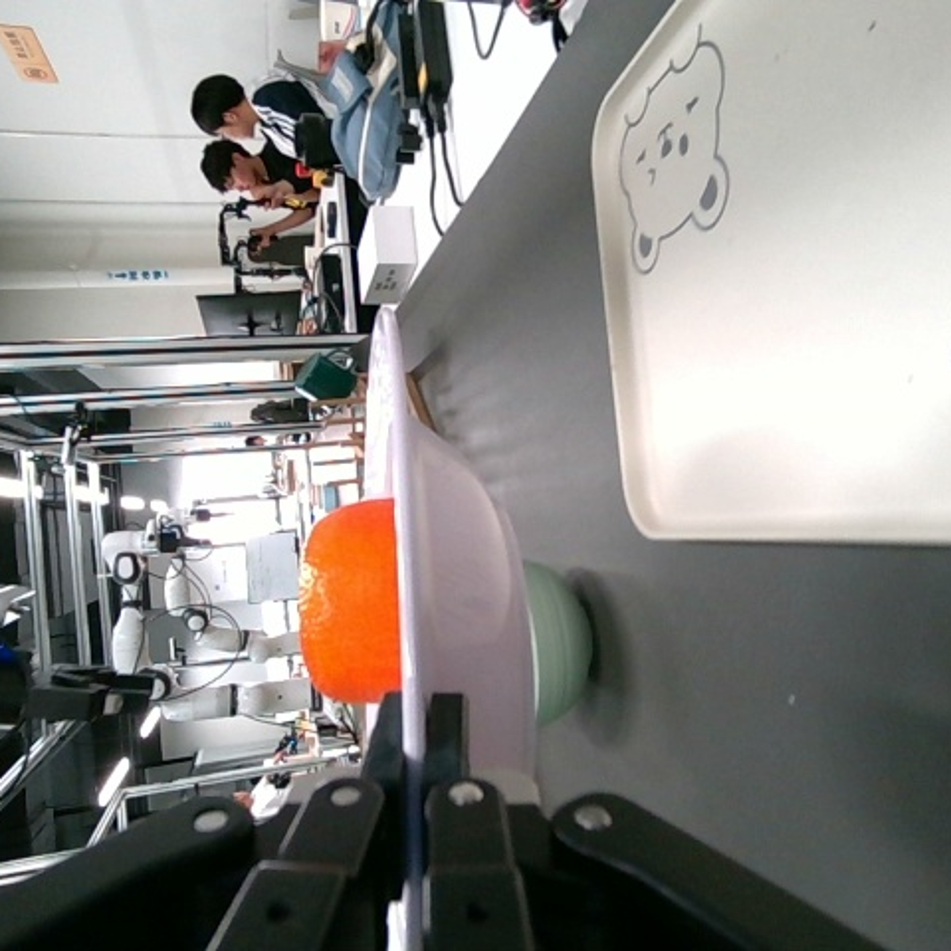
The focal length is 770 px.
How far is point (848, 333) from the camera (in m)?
0.298
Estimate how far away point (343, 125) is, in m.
1.244
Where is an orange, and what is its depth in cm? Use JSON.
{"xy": [349, 615], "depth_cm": 21.1}
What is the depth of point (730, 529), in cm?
38.0
